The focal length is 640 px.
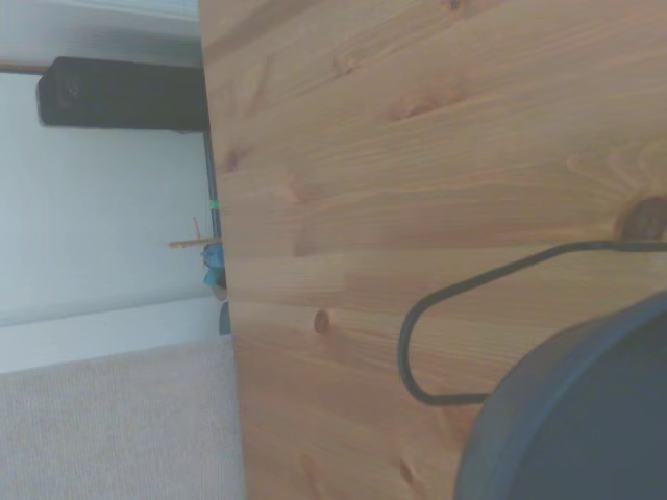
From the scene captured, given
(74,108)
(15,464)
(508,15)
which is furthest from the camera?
(74,108)

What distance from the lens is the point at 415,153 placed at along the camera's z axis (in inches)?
16.97

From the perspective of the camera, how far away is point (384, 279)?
0.469 metres

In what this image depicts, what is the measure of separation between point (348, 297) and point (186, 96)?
73.81 inches

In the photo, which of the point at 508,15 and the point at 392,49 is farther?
the point at 392,49

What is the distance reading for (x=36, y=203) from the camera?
6.765ft

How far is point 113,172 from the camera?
86.87 inches

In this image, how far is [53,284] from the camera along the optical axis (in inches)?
81.10

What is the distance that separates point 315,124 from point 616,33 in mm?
266

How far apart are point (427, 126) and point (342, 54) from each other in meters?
0.114

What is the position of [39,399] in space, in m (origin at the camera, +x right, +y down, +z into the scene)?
(-0.277, 0.139, 0.614)

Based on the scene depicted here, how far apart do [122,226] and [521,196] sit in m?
2.018

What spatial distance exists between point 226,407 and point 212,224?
173.0 centimetres

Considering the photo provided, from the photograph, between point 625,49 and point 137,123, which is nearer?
point 625,49

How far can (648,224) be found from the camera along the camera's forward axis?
11.88 inches

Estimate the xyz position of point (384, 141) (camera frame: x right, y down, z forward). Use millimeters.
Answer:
(37, -80, 457)

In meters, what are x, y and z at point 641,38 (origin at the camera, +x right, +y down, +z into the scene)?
(0.143, -0.100, 0.298)

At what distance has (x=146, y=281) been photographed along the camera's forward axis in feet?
7.315

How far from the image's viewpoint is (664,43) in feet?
0.950

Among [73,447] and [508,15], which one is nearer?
[508,15]

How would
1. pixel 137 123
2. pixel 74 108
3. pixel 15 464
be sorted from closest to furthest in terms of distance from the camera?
pixel 15 464, pixel 74 108, pixel 137 123

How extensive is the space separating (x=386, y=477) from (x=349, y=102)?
0.287 meters

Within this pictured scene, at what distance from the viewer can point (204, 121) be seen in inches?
90.72
